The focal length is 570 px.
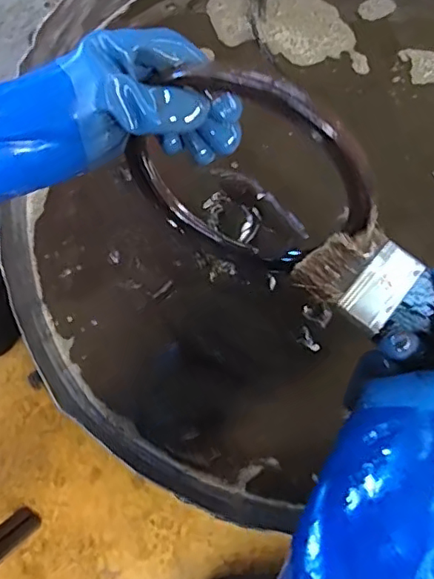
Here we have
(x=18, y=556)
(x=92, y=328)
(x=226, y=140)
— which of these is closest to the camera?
(x=226, y=140)

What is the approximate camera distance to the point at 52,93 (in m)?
0.33

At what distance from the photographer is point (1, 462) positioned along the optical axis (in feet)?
2.50

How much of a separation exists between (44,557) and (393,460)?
0.58 m

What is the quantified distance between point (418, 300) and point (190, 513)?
48.1 cm

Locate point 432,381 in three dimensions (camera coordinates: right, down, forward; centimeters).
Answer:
(12.1, 4.9, 34.1)

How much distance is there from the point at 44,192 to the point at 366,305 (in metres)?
0.30

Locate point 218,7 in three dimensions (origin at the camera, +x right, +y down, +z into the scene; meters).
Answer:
(0.001, -0.286, 0.543)

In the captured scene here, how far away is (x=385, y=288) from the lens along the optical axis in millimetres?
383

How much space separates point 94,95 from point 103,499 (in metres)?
0.58

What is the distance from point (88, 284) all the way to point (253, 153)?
0.20 m

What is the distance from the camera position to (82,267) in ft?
1.63

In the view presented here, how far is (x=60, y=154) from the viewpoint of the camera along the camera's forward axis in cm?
34.8

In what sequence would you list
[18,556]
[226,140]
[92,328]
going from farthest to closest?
[18,556]
[92,328]
[226,140]

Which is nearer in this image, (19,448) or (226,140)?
(226,140)

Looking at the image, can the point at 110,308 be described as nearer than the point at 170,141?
No

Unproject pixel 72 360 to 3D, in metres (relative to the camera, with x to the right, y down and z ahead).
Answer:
(-0.125, 0.058, 0.488)

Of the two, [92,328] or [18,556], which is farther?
[18,556]

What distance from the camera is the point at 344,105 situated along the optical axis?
537 millimetres

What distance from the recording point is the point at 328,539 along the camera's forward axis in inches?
12.47

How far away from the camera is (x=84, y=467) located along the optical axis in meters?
0.76

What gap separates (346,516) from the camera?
317 millimetres

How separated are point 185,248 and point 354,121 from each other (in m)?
0.20
